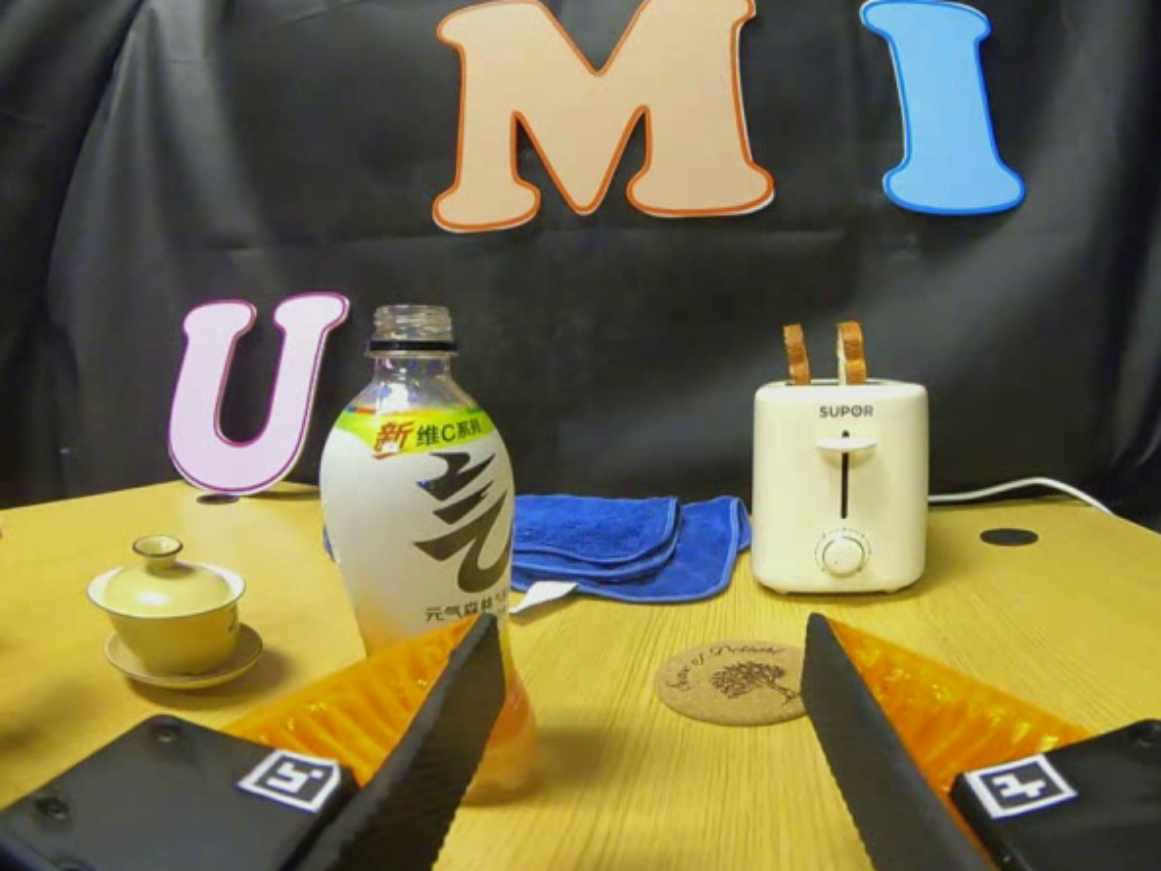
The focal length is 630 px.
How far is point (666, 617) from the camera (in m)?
0.403
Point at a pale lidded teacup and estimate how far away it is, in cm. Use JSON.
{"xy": [169, 609], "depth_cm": 20.3}
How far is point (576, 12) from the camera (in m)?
0.678
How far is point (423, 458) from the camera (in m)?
0.168
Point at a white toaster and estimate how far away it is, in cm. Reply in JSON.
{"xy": [840, 482], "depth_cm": 41.5}
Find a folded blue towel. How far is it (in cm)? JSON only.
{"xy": [613, 539], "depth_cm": 52.1}
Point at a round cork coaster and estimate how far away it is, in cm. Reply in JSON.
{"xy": [733, 682], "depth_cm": 29.8}
